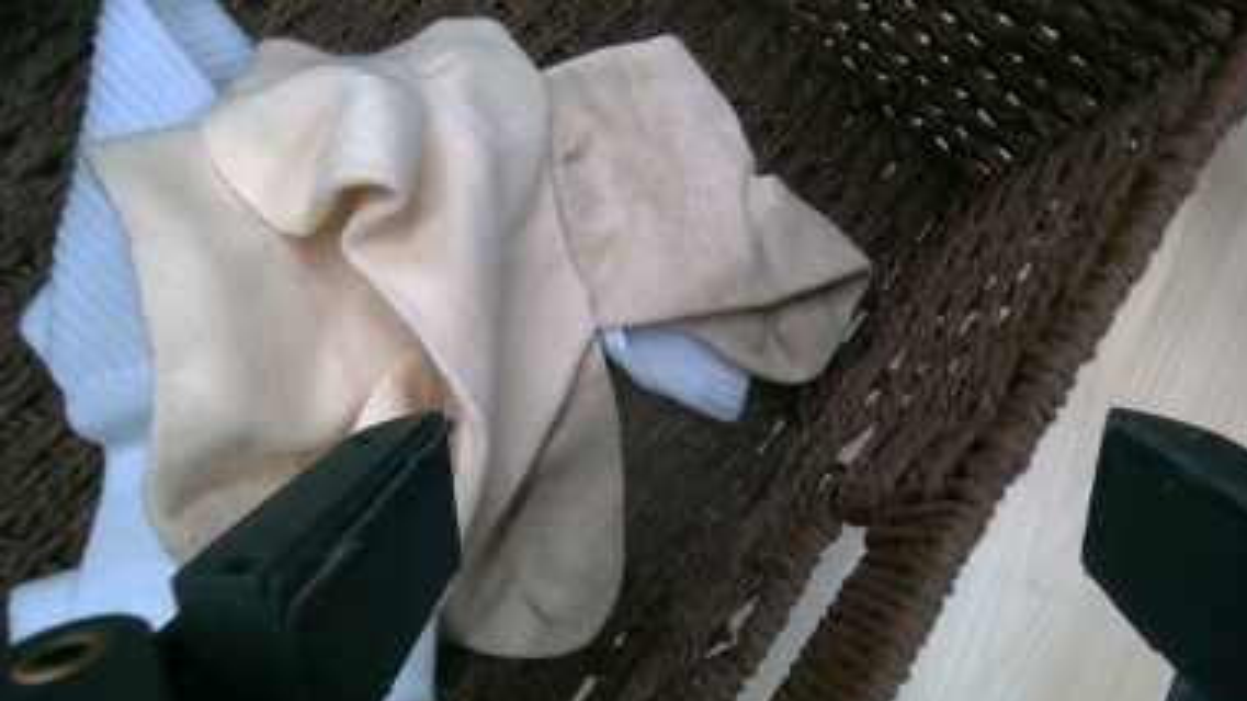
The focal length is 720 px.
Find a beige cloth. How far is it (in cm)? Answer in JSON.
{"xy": [422, 208], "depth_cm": 14.7}
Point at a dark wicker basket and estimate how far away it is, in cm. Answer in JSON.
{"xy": [995, 129], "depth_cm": 23.4}
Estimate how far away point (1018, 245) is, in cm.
18.3
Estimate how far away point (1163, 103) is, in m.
0.171
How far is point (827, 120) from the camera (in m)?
0.256
